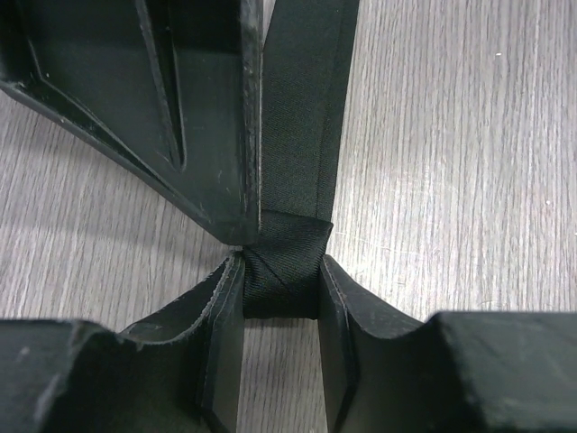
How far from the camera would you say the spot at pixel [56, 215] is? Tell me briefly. 154 millimetres or so.
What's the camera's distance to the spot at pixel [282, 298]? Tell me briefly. Depth: 137 millimetres.
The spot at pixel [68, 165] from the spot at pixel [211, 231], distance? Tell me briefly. 89 millimetres
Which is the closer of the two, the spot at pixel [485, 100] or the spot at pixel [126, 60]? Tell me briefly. It looks like the spot at pixel [126, 60] is nearer.
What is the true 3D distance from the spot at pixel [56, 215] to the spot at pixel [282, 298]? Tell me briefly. Just about 106 millimetres.
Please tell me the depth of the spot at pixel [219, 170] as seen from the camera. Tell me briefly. The spot at pixel [219, 170] sits about 104 millimetres away.
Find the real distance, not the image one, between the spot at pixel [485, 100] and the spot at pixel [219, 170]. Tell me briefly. About 139 millimetres apart.
